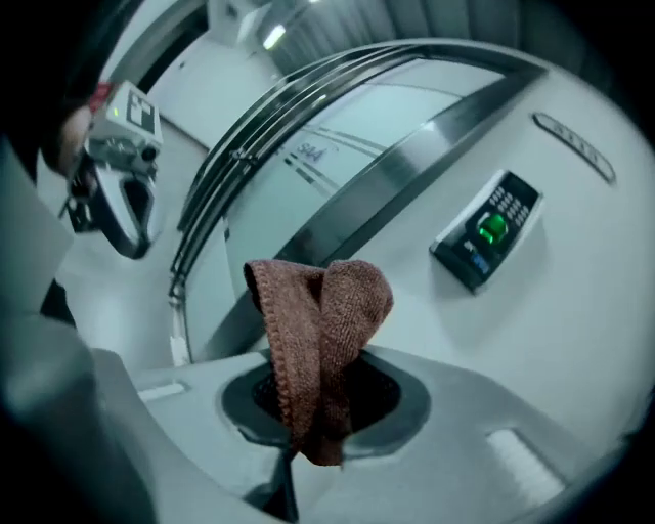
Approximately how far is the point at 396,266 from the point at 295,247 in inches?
6.62

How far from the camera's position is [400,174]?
8.02 inches

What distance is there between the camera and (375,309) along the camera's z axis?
0.234 ft

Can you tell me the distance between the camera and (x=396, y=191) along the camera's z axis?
19.9 cm

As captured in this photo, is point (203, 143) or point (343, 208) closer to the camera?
point (343, 208)

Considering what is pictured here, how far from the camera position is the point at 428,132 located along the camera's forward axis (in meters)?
0.201

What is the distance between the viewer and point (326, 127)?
54.4 cm

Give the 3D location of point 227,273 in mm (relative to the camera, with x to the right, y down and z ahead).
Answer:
(-416, 57, 575)

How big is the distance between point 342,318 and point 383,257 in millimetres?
165

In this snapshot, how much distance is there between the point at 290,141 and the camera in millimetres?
668

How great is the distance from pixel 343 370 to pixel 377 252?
0.180 m

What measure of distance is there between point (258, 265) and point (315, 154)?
58.4 cm

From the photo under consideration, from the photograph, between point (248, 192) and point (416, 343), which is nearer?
point (416, 343)

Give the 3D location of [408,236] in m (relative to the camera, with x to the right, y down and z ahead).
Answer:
(0.115, -0.033, 0.205)

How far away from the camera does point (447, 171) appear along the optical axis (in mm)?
200

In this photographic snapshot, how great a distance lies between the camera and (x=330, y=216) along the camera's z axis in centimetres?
24.8

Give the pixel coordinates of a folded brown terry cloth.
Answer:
(322,328)

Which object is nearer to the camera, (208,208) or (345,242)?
(345,242)
